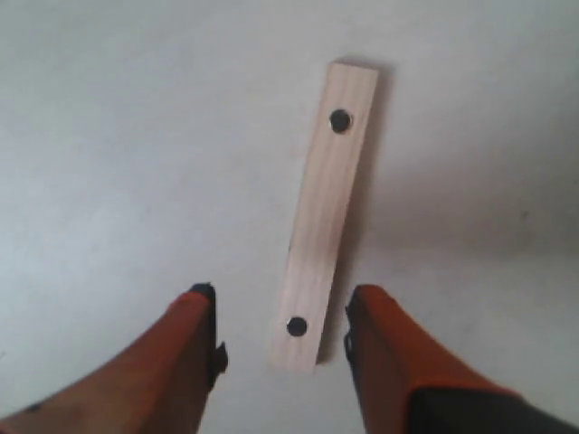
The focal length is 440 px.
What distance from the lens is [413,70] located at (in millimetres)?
152

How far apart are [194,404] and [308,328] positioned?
75 mm

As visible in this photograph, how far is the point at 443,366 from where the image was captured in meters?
0.079

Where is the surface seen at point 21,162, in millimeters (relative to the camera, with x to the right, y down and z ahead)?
(-102, -14, 173)

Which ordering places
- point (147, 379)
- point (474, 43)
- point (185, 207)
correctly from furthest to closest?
point (185, 207), point (474, 43), point (147, 379)

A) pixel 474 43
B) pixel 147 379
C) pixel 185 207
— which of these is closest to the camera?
pixel 147 379

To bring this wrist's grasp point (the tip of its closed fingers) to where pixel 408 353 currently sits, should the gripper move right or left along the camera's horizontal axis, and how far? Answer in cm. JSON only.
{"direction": "right", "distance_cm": 2.3}

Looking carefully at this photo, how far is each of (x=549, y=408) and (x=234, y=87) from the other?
0.166 m

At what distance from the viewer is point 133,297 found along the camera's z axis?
177 millimetres

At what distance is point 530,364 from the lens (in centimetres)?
16.5

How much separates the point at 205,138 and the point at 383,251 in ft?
0.254

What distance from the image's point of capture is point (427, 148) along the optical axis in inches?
6.15

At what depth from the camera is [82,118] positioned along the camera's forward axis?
16.7 cm

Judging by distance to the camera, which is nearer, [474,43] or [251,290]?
[474,43]

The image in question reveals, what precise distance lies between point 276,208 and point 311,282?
3.0 cm

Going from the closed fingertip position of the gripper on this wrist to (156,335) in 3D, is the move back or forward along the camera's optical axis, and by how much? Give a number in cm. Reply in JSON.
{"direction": "back", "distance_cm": 3.3}

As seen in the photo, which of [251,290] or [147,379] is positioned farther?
[251,290]

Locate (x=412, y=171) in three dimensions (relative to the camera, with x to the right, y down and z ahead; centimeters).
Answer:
(4.4, -1.0, 15.8)

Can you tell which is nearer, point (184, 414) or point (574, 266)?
point (184, 414)

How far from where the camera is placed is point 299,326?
16.5 centimetres

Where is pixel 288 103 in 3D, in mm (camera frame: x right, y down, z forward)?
(0, -34, 159)

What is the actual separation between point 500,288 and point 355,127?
78mm

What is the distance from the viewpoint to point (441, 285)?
0.164m

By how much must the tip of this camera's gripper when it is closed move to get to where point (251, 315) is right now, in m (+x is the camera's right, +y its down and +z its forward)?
(-0.014, 0.013, 0.053)

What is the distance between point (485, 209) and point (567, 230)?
0.028m

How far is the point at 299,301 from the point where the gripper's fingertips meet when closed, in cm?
4.4

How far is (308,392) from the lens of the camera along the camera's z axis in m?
0.177
